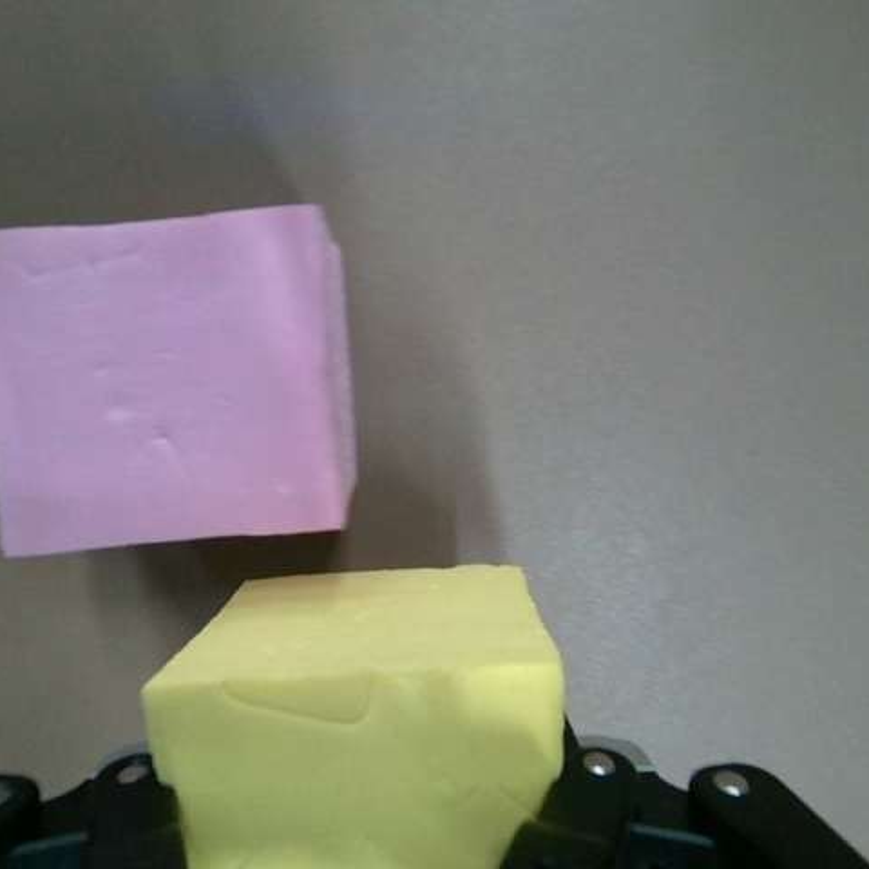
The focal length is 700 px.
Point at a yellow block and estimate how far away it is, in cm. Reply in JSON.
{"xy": [352, 719], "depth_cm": 10.2}
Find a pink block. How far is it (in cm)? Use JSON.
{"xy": [163, 362], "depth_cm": 12.3}
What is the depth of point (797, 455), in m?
0.192
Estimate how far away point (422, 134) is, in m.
0.177
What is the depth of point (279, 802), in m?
0.104
